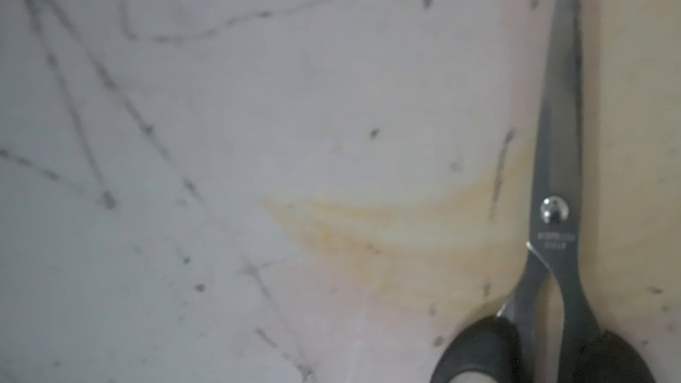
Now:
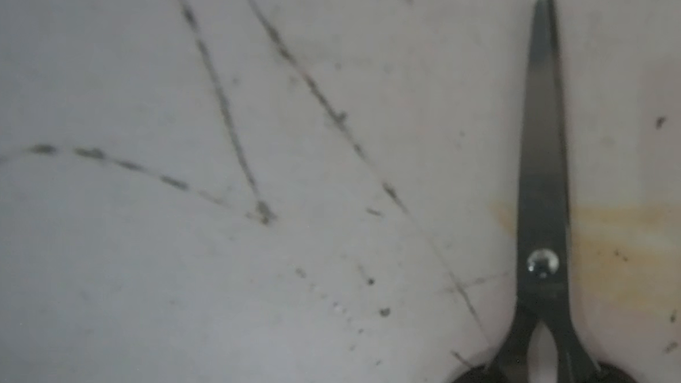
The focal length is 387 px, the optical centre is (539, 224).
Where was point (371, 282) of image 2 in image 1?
[187, 261]
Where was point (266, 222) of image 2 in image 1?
[110, 207]
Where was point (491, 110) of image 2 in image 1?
[249, 124]
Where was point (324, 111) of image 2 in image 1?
[138, 124]
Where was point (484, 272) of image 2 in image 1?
[269, 257]
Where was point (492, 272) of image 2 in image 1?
[274, 258]
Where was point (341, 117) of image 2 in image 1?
[150, 128]
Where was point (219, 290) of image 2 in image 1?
[84, 261]
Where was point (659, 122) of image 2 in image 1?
[373, 133]
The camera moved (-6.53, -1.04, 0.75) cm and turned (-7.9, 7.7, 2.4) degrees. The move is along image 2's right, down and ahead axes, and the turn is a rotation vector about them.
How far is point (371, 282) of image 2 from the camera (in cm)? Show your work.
Same point in image 1: (187, 261)
Lens distortion: small
Corrected for the turn = (187, 261) rotated by (7.9, -7.7, -2.4) degrees = (82, 227)
Disparity in x = 82 - 371 = -289 px
Pixels from centre = 82 - 539 = -457 px
Depth = (focal length * move right - pixels from centre * move ahead) / disparity = (387 * (-6.53) - (-457) * 0.75) / (-289) = (-2527.11 - (-342.75)) / (-289) = -2184.36 / (-289) = 7.6 cm
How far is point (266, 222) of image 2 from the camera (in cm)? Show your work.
Same point in image 1: (110, 207)
Lens distortion: small
Corrected for the turn = (110, 207) rotated by (7.9, -7.7, -2.4) degrees = (-37, 167)
Disparity in x = -37 - 266 = -303 px
Pixels from centre = -37 - 539 = -576 px
Depth = (focal length * move right - pixels from centre * move ahead) / disparity = (387 * (-6.53) - (-576) * 0.75) / (-303) = (-2527.11 - (-432)) / (-303) = -2095.11 / (-303) = 6.9 cm
